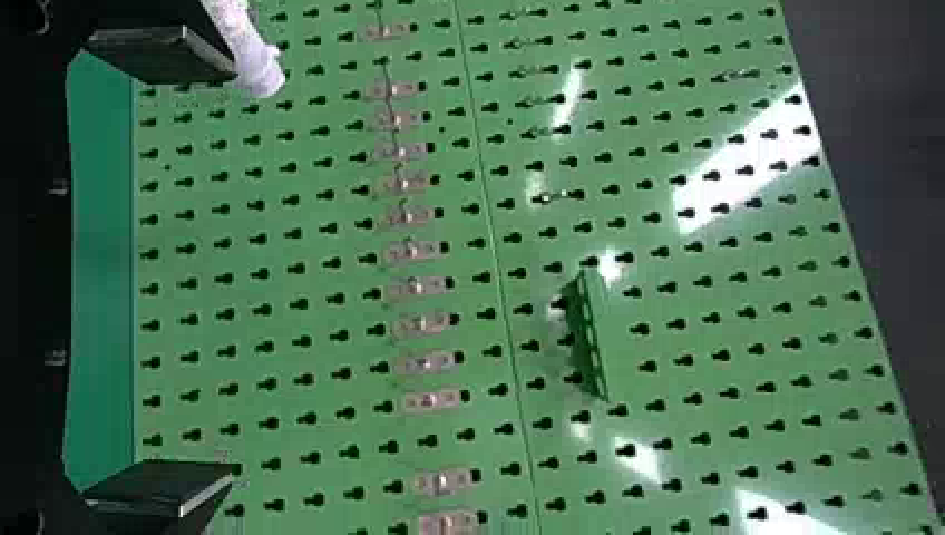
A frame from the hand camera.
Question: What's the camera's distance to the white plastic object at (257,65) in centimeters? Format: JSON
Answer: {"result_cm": 42.7}

